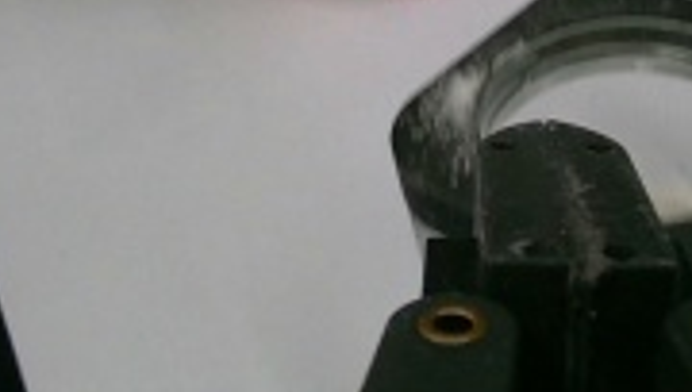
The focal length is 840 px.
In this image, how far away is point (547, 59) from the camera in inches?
6.74

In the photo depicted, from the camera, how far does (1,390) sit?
34.4 cm

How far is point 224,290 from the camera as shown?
0.246 metres

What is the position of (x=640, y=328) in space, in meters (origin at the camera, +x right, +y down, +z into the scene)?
(0.028, 0.012, 0.077)

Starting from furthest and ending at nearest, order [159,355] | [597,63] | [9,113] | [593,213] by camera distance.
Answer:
[9,113] → [159,355] → [597,63] → [593,213]

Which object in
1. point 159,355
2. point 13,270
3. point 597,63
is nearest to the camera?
point 597,63

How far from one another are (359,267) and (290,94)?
0.085 metres

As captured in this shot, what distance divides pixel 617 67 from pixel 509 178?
3.43 inches

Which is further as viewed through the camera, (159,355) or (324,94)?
(324,94)

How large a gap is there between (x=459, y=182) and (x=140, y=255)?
154 millimetres

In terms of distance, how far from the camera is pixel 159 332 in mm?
241

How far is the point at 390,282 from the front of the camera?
9.17 inches

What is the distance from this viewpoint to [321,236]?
25.1cm

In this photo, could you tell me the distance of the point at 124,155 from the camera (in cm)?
29.6

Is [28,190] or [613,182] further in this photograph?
[28,190]

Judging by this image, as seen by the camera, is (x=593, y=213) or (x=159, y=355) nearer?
(x=593, y=213)

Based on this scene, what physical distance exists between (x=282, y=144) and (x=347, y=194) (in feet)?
0.116

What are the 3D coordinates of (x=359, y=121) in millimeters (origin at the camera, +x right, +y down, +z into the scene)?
(5, -25, 281)

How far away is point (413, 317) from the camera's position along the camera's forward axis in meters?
0.075

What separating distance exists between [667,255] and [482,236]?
0.018 metres

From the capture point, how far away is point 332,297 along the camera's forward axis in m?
0.235

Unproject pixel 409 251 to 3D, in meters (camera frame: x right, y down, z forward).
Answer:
(0.019, 0.016, 0.239)

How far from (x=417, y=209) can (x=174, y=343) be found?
121mm
